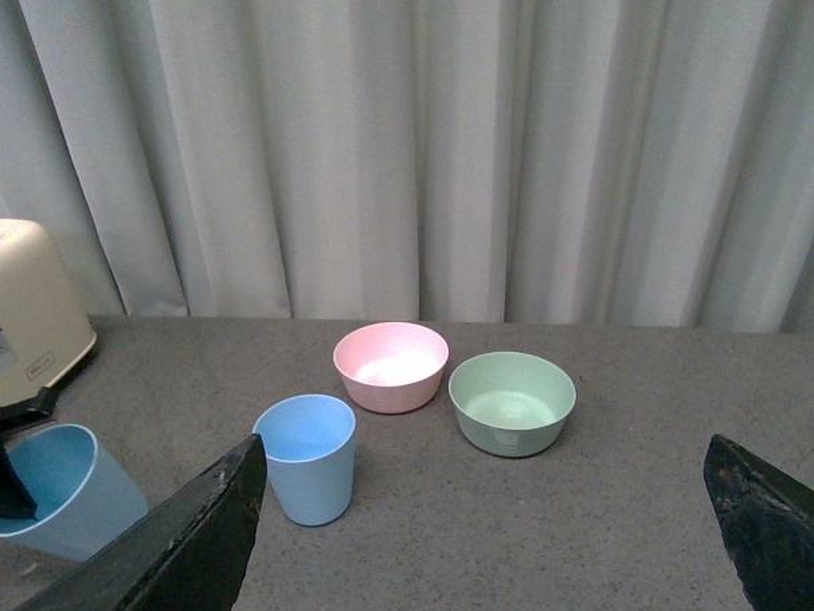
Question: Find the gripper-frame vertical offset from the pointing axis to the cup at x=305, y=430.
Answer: Down 0.228 meters

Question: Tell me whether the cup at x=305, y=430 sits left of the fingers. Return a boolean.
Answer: True

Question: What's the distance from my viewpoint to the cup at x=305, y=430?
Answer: Around 0.447 meters

